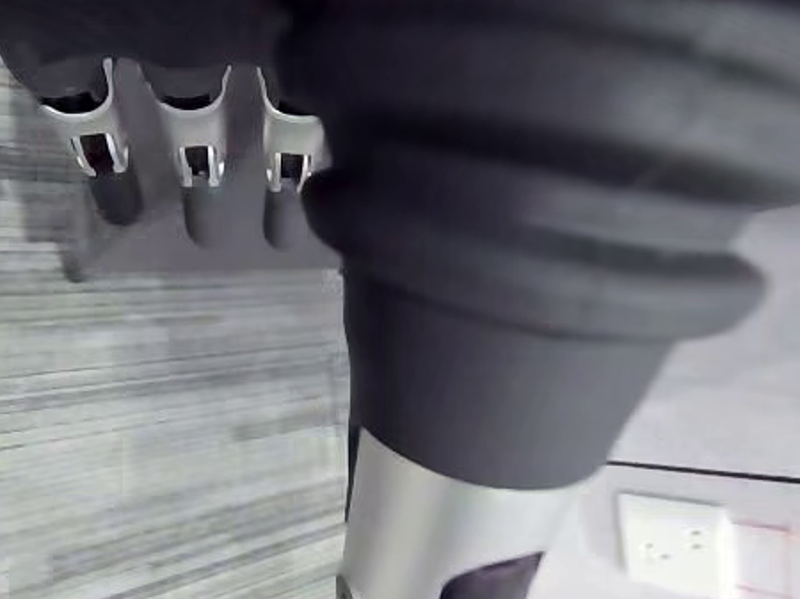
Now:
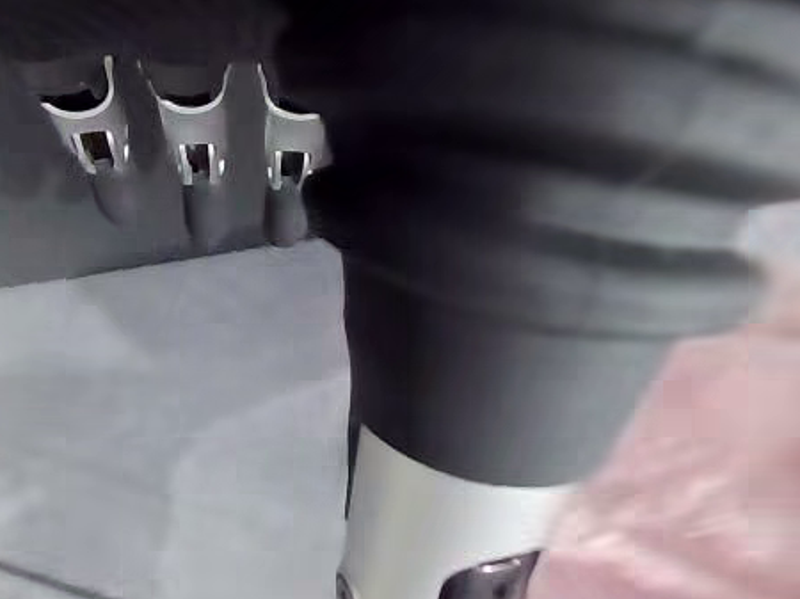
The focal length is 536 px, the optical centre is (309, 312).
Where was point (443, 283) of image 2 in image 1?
on the gripper
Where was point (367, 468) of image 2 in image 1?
on the gripper
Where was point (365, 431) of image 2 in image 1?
on the gripper
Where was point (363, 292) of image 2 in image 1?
on the gripper
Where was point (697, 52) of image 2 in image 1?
on the gripper
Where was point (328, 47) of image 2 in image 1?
on the gripper
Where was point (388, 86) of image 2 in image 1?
on the gripper
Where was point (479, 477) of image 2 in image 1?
on the gripper
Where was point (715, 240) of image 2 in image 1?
on the gripper
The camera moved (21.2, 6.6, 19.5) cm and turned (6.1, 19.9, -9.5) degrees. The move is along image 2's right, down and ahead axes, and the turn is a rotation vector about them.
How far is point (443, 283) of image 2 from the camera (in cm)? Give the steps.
Same point in image 1: it moves with the camera, so can't triangulate
Depth by eye ≈ 6.2 cm
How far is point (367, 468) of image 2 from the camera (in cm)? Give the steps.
Same point in image 1: it moves with the camera, so can't triangulate
Depth by eye ≈ 8.8 cm
